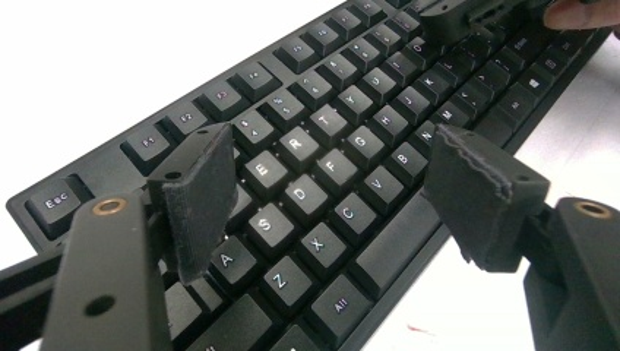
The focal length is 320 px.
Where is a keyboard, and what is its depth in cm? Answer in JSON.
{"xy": [334, 101], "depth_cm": 15.3}
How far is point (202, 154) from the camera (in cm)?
8.6
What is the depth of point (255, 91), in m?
0.147
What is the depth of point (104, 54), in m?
0.171
